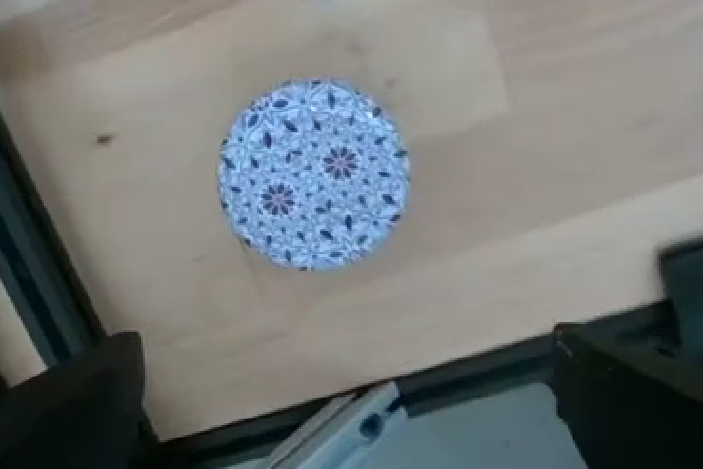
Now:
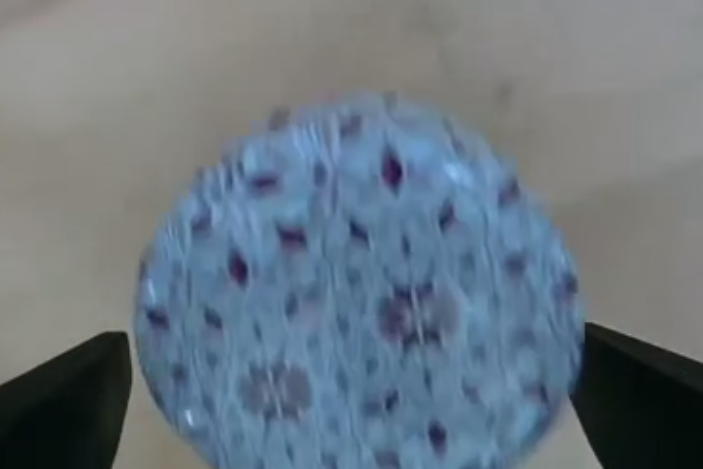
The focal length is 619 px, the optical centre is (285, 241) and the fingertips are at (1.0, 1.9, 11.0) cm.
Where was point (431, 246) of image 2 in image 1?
[346, 131]
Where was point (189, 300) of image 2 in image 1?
[245, 154]
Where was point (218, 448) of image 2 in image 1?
[250, 229]
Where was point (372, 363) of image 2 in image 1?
[321, 186]
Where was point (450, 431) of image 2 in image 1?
[354, 219]
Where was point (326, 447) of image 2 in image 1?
[300, 228]
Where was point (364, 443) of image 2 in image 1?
[317, 226]
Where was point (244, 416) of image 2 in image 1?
[264, 212]
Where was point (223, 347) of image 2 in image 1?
[257, 177]
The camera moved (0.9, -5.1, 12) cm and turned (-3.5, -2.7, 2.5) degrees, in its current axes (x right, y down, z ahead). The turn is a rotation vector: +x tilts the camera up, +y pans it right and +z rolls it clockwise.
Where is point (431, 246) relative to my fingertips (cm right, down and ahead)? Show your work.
Same point in image 1: (346, 131)
Lens distortion: small
Corrected for the turn = (346, 131) rotated by (3.5, 2.7, -2.5) degrees = (371, 88)
Disparity in y = 88 − 246 = -158 px
Pixels from centre = 88 − 241 = -153 px
Depth = (focal length × move down − pixels from centre × move ahead) ÷ disparity = (619 × (-5.1) − (-153) × 12) ÷ (-158) = (-3156.9 − (-1836)) ÷ (-158) = -1320.9 ÷ (-158) = 8.4 cm
Right of the camera = (x − centre x) × depth ÷ focal length = (431 − 285) × 8.4 ÷ 619 = 2.0 cm
Down from the camera = (y − centre y) × depth ÷ focal length = (246 − 241) × 8.4 ÷ 619 = 0.1 cm
Offset = (right, down, depth) − fingertips = (2.0, 0.1, 8.4) − (1.0, 1.9, 11.0) = (1.0, -1.8, -2.6) cm
Between the fingers? no
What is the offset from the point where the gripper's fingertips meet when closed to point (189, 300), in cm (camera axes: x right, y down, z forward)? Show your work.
Same point in image 1: (245, 154)
Lens distortion: small
Corrected for the turn = (245, 154) rotated by (3.5, 2.7, -2.5) degrees = (269, 117)
Disparity in y = 117 − 300 = -183 px
Pixels from centre = 117 − 241 = -124 px
Depth = (focal length × move down − pixels from centre × move ahead) ÷ disparity = (619 × (-5.1) − (-124) × 12) ÷ (-183) = (-3156.9 − (-1488)) ÷ (-183) = -1668.9 ÷ (-183) = 9.1 cm
Right of the camera = (x − centre x) × depth ÷ focal length = (189 − 285) × 9.1 ÷ 619 = -1.4 cm
Down from the camera = (y − centre y) × depth ÷ focal length = (300 − 241) × 9.1 ÷ 619 = 0.9 cm
Offset = (right, down, depth) − fingertips = (-1.4, 0.9, 9.1) − (1.0, 1.9, 11.0) = (-2.4, -1.0, -1.9) cm
Between the fingers? maybe
